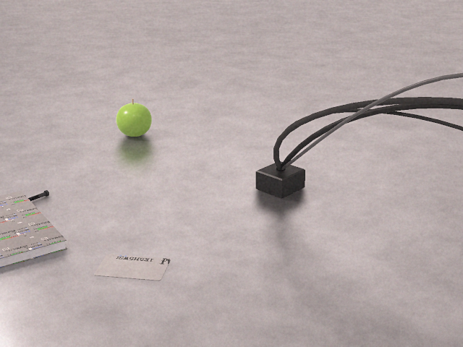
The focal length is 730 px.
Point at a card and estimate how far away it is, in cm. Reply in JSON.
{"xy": [132, 267], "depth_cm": 91.9}
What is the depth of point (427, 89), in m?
1.63
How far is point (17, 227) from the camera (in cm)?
99.4
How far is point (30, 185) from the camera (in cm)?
115.9
